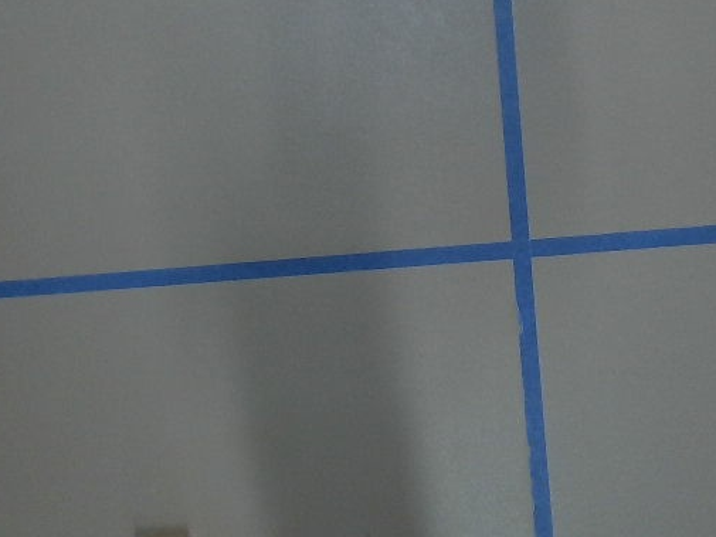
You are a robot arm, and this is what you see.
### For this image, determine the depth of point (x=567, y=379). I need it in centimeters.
35.8 cm

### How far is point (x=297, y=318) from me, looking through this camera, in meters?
0.378 m

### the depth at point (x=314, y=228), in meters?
0.375 m

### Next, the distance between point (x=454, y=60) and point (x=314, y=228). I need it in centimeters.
12.4 cm

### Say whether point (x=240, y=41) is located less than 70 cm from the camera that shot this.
Yes

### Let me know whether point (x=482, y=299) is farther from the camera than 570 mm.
No

